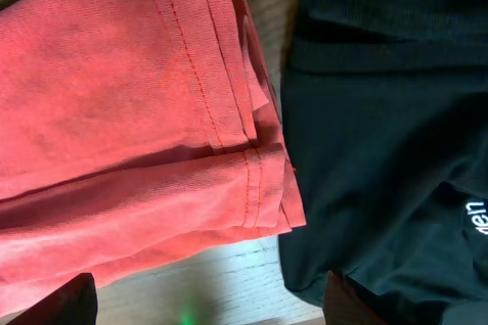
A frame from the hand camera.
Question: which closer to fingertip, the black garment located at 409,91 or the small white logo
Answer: Pretty sure it's the black garment.

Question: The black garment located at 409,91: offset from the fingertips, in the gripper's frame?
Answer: You'd move 9.0 cm to the right, 4.5 cm up and 7.9 cm forward.

